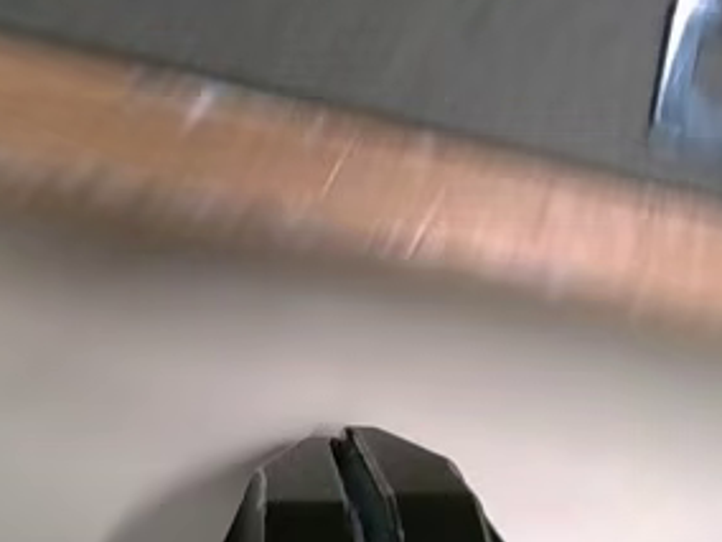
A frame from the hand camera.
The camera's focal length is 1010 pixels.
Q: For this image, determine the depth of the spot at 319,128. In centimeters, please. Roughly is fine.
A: 10
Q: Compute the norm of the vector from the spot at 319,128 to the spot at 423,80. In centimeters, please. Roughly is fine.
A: 1
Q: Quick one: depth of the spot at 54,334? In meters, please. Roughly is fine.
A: 0.10
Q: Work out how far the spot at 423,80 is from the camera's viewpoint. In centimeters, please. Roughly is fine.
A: 9
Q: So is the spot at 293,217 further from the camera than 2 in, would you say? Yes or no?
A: yes
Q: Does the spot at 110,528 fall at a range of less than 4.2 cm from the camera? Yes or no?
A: no
